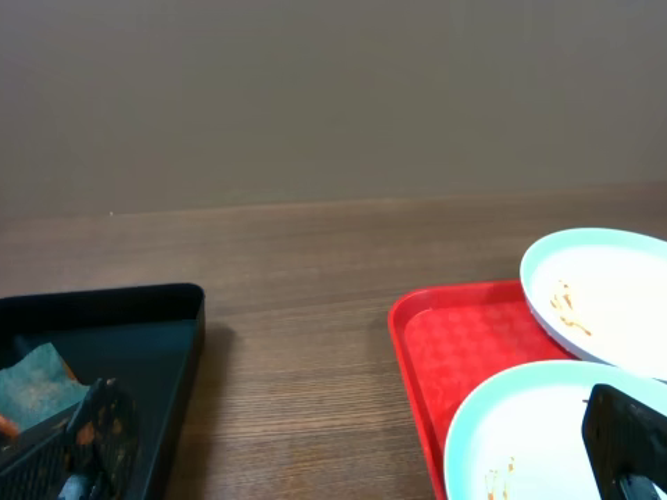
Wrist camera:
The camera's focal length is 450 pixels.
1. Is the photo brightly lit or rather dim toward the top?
Rather dim toward the top.
2. Taking depth into account, what's the distance between the sponge at column 28, row 389 and point column 517, row 336? Round it.
34 centimeters
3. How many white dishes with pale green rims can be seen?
There are two white dishes with pale green rims.
4. Of the two, the tray at column 437, row 346 and the sponge at column 28, row 389, which one is farther back?
the tray
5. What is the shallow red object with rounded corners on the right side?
It is a red tray.
